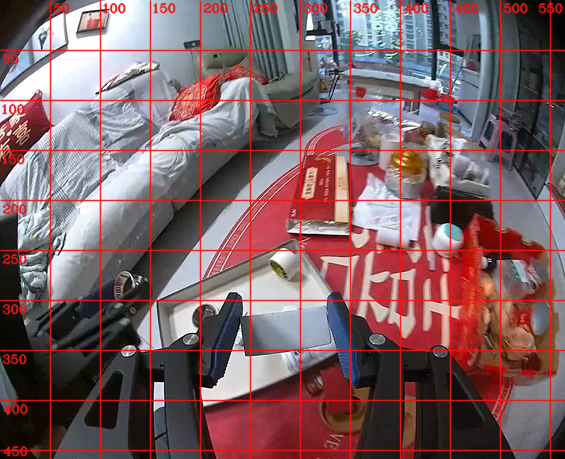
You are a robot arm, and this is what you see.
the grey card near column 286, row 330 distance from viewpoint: 10.7 cm.
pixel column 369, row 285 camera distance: 34.8 cm.
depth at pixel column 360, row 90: 60.0 cm.
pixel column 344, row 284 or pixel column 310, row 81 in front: Pixel column 344, row 284.
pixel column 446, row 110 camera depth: 226.8 cm.
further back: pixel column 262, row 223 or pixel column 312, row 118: Pixel column 312, row 118.
